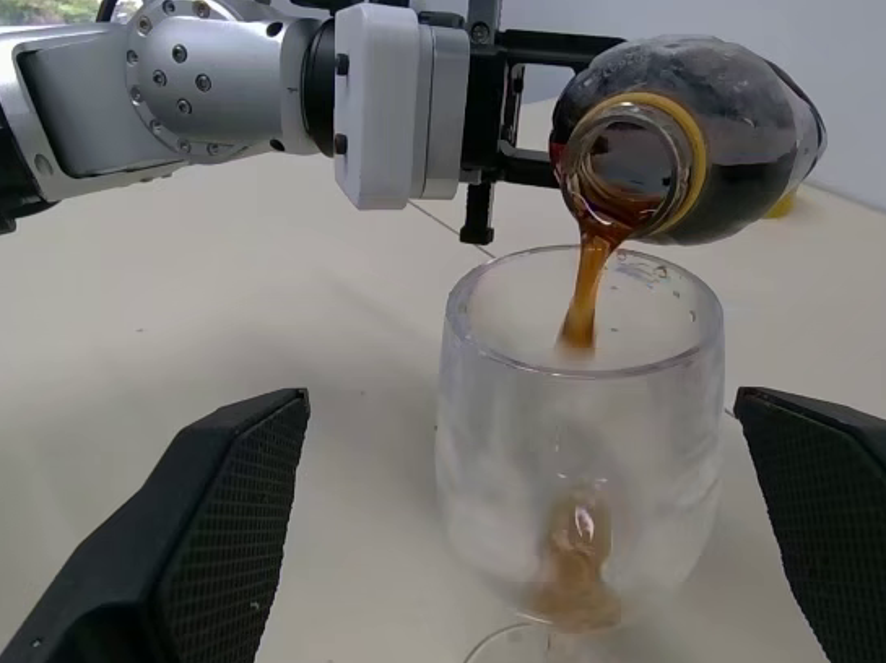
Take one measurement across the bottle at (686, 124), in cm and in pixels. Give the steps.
True span ≈ 4.5 cm
Edges: (685, 37), (689, 242)
Span in the image = √((689 − 685)² + (242 − 37)²) = 205 px
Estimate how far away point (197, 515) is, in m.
0.065
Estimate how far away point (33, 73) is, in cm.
22.1
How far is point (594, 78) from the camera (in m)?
0.146
